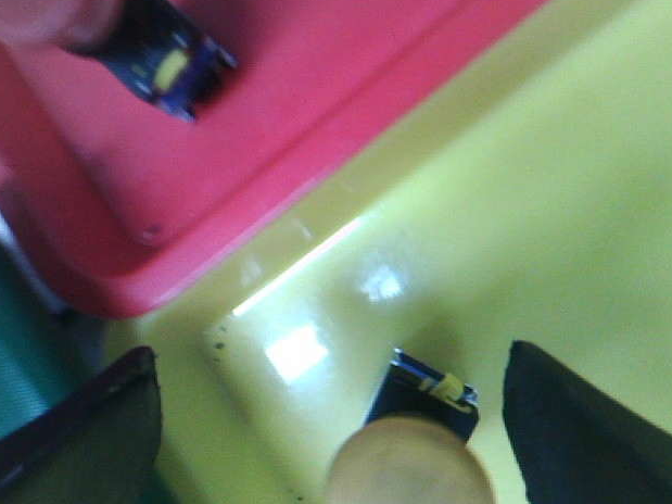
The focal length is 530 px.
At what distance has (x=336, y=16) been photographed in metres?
0.195

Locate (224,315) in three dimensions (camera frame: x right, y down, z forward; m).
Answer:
(-0.043, 0.024, 0.204)

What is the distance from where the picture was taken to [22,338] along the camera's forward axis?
152 millimetres

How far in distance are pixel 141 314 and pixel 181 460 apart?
0.048 m

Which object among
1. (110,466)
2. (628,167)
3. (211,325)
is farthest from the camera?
(211,325)

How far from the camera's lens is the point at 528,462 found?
0.106m

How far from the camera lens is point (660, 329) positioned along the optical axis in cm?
17.6

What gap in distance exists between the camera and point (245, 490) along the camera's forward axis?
187mm

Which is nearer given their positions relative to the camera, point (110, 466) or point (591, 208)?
point (110, 466)

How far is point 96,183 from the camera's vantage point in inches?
8.52

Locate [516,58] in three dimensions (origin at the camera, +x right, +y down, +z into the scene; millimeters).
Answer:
(57, -61, 168)

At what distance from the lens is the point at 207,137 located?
207mm

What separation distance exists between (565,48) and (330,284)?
11.2cm

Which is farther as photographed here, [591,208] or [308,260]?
[308,260]

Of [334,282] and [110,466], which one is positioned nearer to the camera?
[110,466]

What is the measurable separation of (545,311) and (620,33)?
93 mm

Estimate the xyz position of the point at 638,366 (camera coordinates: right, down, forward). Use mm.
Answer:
(99, 37, 178)

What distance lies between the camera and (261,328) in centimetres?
20.5

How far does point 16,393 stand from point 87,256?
54mm

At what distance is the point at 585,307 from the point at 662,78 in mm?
77

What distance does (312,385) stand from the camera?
0.202 meters

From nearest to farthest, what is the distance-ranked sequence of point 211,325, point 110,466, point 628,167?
point 110,466 < point 628,167 < point 211,325

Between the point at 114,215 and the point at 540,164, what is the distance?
0.161 metres
